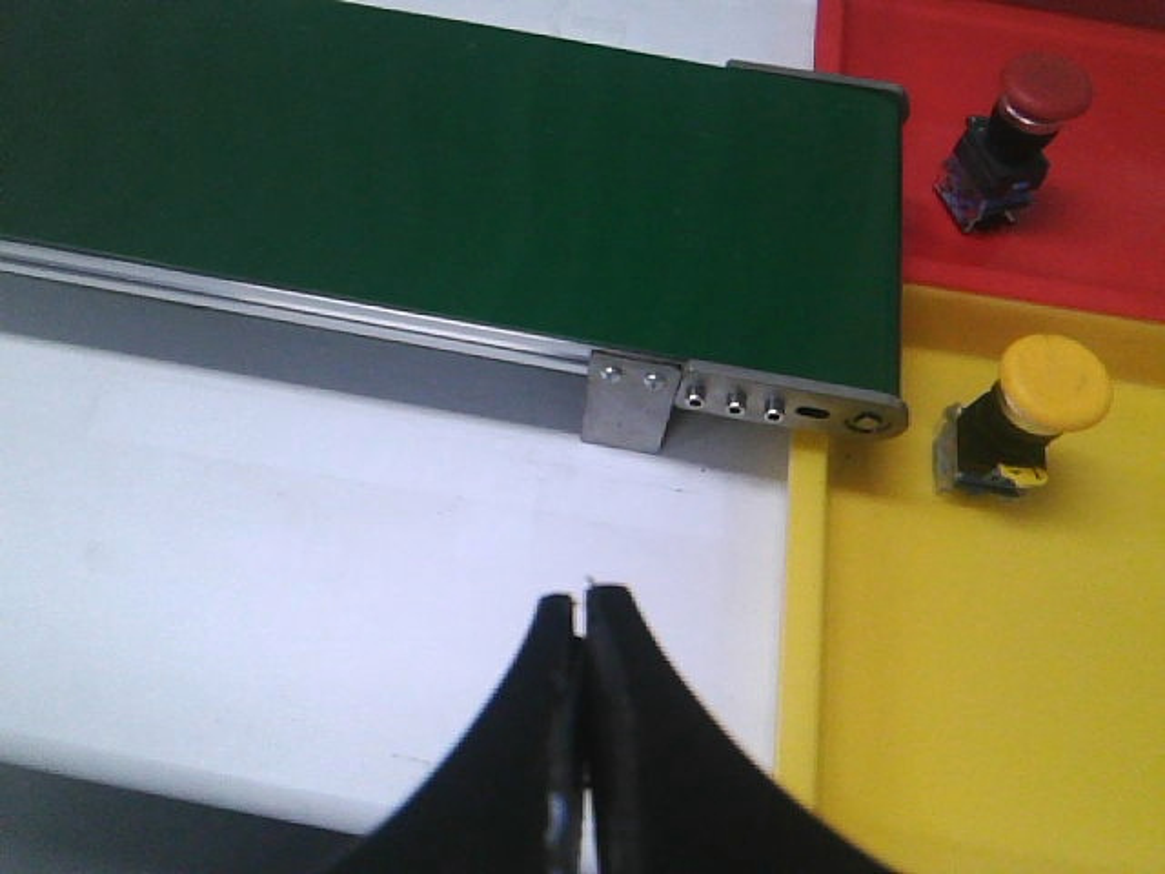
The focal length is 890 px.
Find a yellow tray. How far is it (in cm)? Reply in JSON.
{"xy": [972, 674], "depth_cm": 33.7}
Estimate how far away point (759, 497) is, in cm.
36.9
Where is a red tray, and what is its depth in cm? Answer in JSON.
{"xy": [1085, 250], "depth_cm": 43.6}
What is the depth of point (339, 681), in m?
0.325
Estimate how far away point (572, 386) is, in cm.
38.8
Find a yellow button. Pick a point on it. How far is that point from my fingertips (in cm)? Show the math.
Where the fingertips would meet: at (599, 662), depth ~ 11.7 cm
Yellow button: at (1058, 386), depth ~ 31.2 cm
Forward = object depth - fingertip depth = 31.2 - 11.7 = 19.5 cm
Right of the fingertips ~ 16.3 cm
Down from the fingertips ~ -4.2 cm
Straight-line distance = sqrt(forward**2 + right**2 + down**2) = sqrt(19.5**2 + 16.3**2 + (-4.2)**2) = 25.8 cm
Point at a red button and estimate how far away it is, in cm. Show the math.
Location: (1045, 86)
Edge pixels: (1003, 88), (1091, 88)
Span in the image = 1091 - 1003 = 88 px
Actual span ~ 3.6 cm
Depth = focal length * actual span / span in the image = 890 * 3.6 / 88 = 36.4 cm
